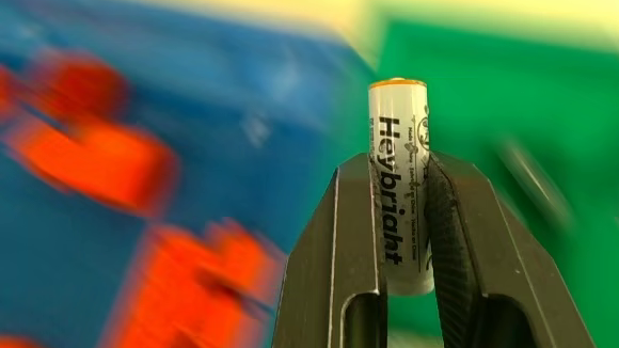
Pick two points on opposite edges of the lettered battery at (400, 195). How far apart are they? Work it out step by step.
Actual size ~ 4.6 cm
Edge pixels: (397, 78), (404, 293)
Apparent size = sqrt((404 - 397)**2 + (293 - 78)**2) = 215 px
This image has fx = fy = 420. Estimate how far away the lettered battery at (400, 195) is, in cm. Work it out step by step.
Depth = focal length * actual size / apparent size = 420 * 4.6 / 215 = 9.0 cm
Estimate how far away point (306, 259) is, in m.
0.06
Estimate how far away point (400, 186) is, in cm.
8.8
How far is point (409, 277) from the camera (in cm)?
8.9
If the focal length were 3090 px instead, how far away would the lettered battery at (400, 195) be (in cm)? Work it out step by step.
Depth = focal length * actual size / apparent size = 3090 * 4.6 / 215 = 66.1 cm
